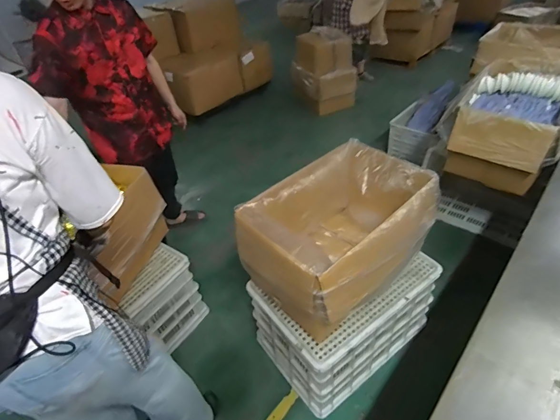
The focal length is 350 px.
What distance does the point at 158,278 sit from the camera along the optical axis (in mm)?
1530

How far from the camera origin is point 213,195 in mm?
2657

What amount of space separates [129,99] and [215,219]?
105.8 cm

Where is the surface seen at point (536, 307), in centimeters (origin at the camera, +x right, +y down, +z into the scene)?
(71.8, 27.3, 98.4)

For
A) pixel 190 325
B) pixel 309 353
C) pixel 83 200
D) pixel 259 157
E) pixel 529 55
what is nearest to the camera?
pixel 83 200

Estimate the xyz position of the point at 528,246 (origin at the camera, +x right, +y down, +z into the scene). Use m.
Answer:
(0.810, 0.120, 1.144)

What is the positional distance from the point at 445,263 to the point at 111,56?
6.434 feet

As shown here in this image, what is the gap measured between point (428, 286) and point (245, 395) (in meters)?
0.899

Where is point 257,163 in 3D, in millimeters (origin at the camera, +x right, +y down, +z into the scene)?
(-175, -360, 2726)

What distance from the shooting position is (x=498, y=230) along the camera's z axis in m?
2.283

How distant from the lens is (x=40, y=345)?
2.093ft

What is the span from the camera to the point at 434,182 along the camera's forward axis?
4.178 feet

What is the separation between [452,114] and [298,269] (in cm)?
124.5

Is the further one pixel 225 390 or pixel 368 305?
pixel 225 390

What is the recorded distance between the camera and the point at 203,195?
8.807ft

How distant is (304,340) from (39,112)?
3.395 feet

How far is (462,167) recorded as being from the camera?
74.56 inches

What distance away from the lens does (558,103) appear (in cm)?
177.2

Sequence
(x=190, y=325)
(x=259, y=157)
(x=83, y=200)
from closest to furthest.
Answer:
(x=83, y=200) < (x=190, y=325) < (x=259, y=157)

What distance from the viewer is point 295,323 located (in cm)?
130.5

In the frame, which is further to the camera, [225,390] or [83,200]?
[225,390]

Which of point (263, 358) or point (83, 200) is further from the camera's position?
point (263, 358)

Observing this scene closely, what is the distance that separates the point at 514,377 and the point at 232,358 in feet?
3.823
